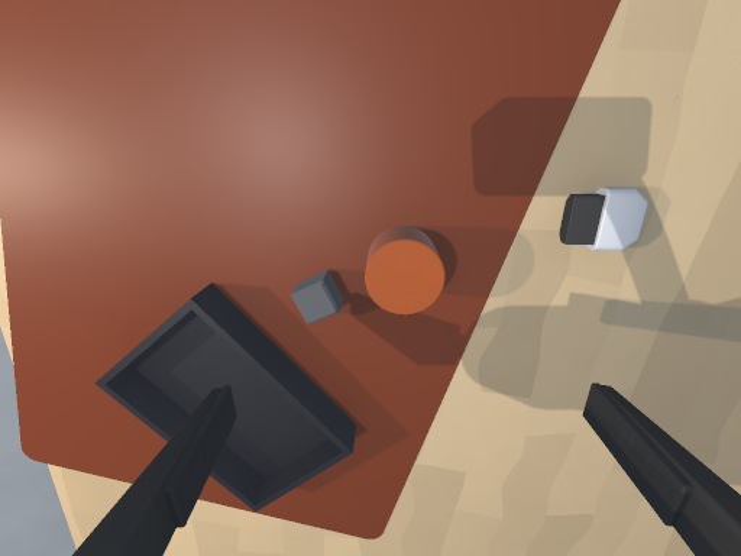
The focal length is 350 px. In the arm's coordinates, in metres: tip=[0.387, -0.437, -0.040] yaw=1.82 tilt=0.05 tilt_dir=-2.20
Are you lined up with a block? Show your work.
Block: pixel (317, 297)
Where the gripper would land: (400, 310)
Error right in the picture ≈ -0.039 m
Error up in the picture ≈ 0.001 m
Picture right, in the arm's axes = (cos(yaw), sin(yaw)) = (cos(1.82), sin(1.82)) = (-0.247, 0.969)
Picture up, in the arm's axes = (-sin(yaw), cos(yaw)) = (-0.969, -0.247)
Move = error right × picture right + error up × picture up = -0.039 × (-0.247, 0.969) + 0.001 × (-0.969, -0.247) = (0.009, -0.038) m
Goal = tip + move = (0.387, -0.437) + (0.009, -0.038) = (0.396, -0.475) m
Length of the move = √(0.009² + (-0.038)²) = 0.039 m
Lined up (within 0.02 m)? 0.039 ≥ 0.02, so no
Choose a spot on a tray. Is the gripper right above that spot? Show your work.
Tray: pixel (265, 419)
Where the gripper would land: (400, 310)
Error right in the picture ≈ -0.079 m
Error up in the picture ≈ -0.086 m
Picture right, in the arm's axes = (cos(yaw), sin(yaw)) = (cos(1.82), sin(1.82)) = (-0.247, 0.969)
Picture up, in the arm's axes = (-sin(yaw), cos(yaw)) = (-0.969, -0.247)
Move = error right × picture right + error up × picture up = -0.079 × (-0.247, 0.969) + (-0.086) × (-0.969, -0.247) = (0.103, -0.055) m
Goal = tip + move = (0.387, -0.437) + (0.103, -0.055) = (0.490, -0.492) m
Length of the move = √(0.103² + (-0.055)²) = 0.117 m
Lined up (within 0.02 m)? 0.117 ≥ 0.02, so no
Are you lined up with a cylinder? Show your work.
Cylinder: pixel (404, 271)
Where the gripper would land: (400, 310)
Error right in the picture ≈ 0.002 m
Error up in the picture ≈ 0.018 m
Picture right, in the arm's axes = (cos(yaw), sin(yaw)) = (cos(1.82), sin(1.82)) = (-0.247, 0.969)
Picture up, in the arm's axes = (-sin(yaw), cos(yaw)) = (-0.969, -0.247)
Move = error right × picture right + error up × picture up = 0.002 × (-0.247, 0.969) + 0.018 × (-0.969, -0.247) = (-0.018, -0.003) m
Goal = tip + move = (0.387, -0.437) + (-0.018, -0.003) = (0.369, -0.440) m
Length of the move = √((-0.018)² + (-0.003)²) = 0.018 m
Lined up (within 0.02 m)? 0.018 < 0.02, so yes
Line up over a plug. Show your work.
Plug: pixel (604, 219)
Where the gripper would land: (400, 310)
Error right in the picture ≈ 0.091 m
Error up in the picture ≈ 0.037 m
Picture right, in the arm's axes = (cos(yaw), sin(yaw)) = (cos(1.82), sin(1.82)) = (-0.247, 0.969)
Picture up, in the arm's axes = (-sin(yaw), cos(yaw)) = (-0.969, -0.247)
Move = error right × picture right + error up × picture up = 0.091 × (-0.247, 0.969) + 0.037 × (-0.969, -0.247) = (-0.058, 0.079) m
Goal = tip + move = (0.387, -0.437) + (-0.058, 0.079) = (0.329, -0.358) m
Length of the move = √((-0.058)² + 0.079²) = 0.098 m
Lined up already (within 0.02 m)? 0.098 ≥ 0.02, so no
